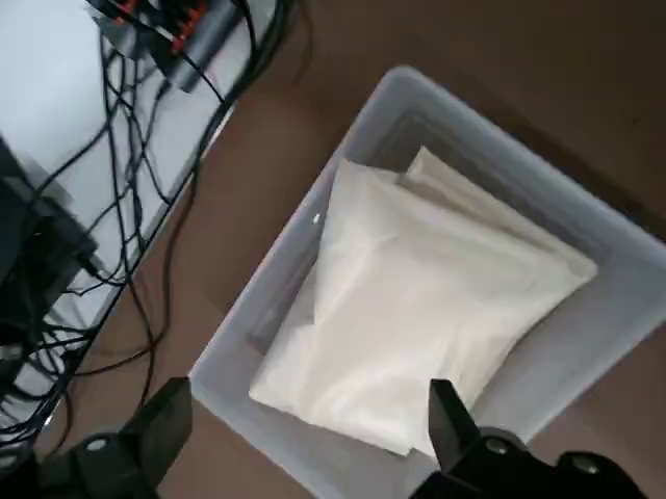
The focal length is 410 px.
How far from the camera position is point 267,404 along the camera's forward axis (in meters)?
0.383

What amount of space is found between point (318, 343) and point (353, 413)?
7.8cm

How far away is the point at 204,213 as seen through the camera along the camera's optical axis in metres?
0.444

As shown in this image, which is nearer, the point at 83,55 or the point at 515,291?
the point at 515,291

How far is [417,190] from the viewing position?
0.326 m

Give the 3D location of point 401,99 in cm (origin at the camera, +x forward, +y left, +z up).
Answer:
(32.9, -5.4, 12.8)

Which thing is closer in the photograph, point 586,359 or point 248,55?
point 586,359

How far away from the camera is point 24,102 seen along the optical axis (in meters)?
0.469

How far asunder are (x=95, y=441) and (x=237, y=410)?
0.308 meters

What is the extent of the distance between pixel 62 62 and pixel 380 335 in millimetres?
457

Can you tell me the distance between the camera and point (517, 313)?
1.095 feet

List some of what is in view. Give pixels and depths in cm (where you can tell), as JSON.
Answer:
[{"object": "cream-colored tablecloth", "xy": [416, 311], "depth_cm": 33.7}, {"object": "clear plastic box", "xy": [583, 322]}]

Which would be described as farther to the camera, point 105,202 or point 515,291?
point 105,202

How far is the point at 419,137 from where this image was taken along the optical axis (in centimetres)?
37.5

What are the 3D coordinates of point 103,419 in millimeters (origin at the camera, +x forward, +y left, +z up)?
(537, 310, -221)

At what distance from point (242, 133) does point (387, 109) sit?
16.4 centimetres

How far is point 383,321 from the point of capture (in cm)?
34.2

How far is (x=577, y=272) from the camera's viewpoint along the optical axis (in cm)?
32.9
